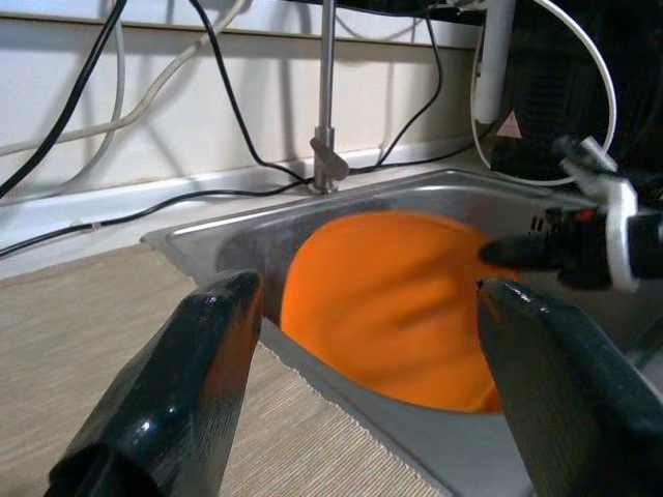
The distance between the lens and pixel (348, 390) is 0.24 metres.
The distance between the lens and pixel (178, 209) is 0.51 metres.
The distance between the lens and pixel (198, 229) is 0.45 metres.
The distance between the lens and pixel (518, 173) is 0.67 metres.
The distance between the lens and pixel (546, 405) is 0.07 metres.
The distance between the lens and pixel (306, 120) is 0.61 metres.
